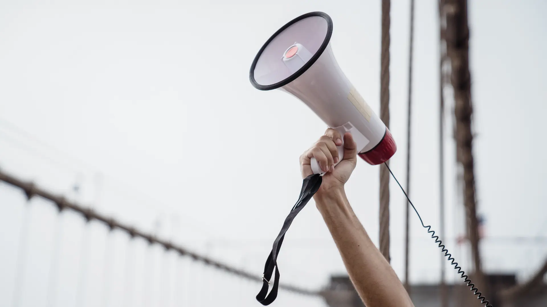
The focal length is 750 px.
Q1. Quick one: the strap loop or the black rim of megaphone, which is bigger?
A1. strap loop

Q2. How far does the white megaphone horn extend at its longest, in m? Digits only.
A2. 0.37

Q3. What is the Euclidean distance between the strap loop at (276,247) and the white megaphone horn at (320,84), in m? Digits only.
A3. 0.37

